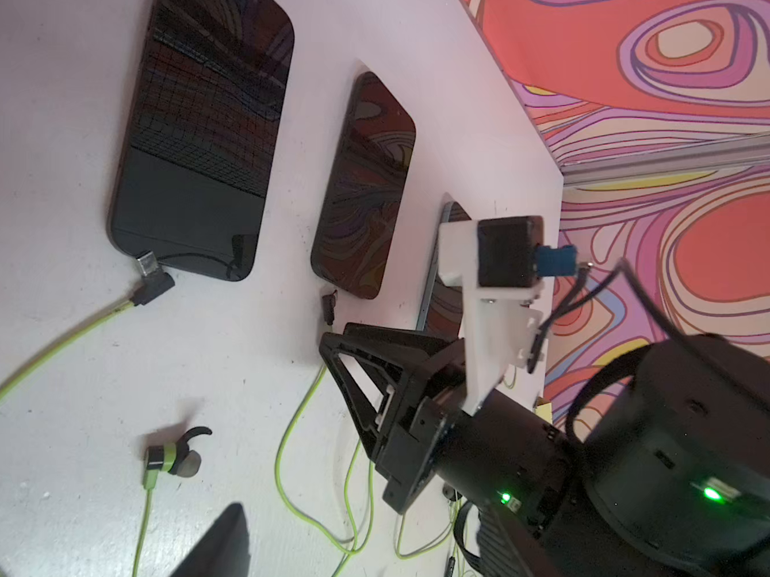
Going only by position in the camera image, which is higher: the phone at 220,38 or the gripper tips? The phone at 220,38 is higher in the camera image.
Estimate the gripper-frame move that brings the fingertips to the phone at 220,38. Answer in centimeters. It's 7.1 centimeters left, 11.3 centimeters up and 16.7 centimeters forward.
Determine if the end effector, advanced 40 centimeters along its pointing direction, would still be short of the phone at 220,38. No
